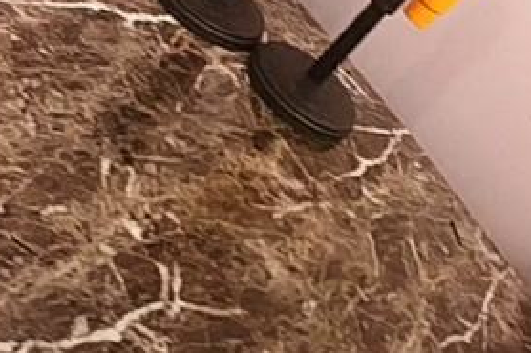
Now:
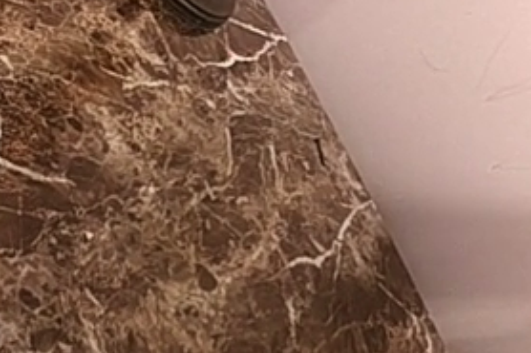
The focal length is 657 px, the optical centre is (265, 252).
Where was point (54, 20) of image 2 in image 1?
[204, 169]
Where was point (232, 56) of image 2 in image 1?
[362, 162]
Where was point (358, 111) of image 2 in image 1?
[485, 184]
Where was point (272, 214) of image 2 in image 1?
[420, 302]
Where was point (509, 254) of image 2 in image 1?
out of view
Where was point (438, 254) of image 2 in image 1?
out of view
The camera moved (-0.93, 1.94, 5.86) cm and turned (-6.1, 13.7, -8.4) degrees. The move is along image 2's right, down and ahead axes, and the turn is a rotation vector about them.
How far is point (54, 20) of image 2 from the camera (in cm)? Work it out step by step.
Match in image 1: (204, 169)
Lens distortion: too large to triangulate
Depth ≈ 33.4 cm
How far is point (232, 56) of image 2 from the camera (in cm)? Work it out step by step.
Match in image 1: (362, 162)
Lens distortion: too large to triangulate
Depth ≈ 48.9 cm
